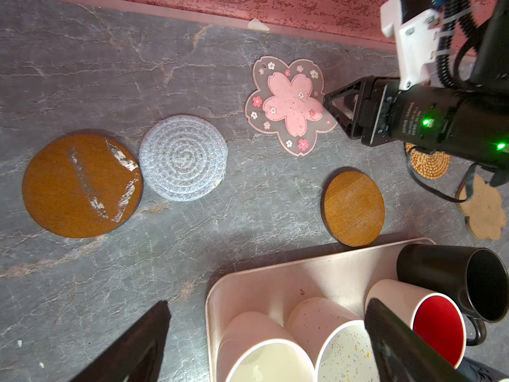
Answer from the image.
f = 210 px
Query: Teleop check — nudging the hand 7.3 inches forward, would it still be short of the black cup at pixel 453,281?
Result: No.
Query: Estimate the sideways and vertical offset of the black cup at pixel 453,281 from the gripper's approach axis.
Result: Shift 9.1 inches to the right and 5.0 inches down.
